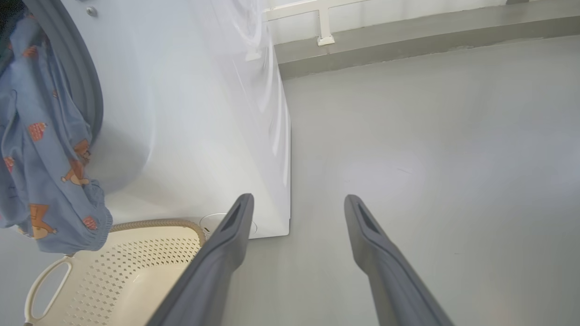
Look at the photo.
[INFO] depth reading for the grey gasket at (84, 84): 24 cm
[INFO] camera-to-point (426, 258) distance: 39 cm
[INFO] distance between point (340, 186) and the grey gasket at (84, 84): 47 cm
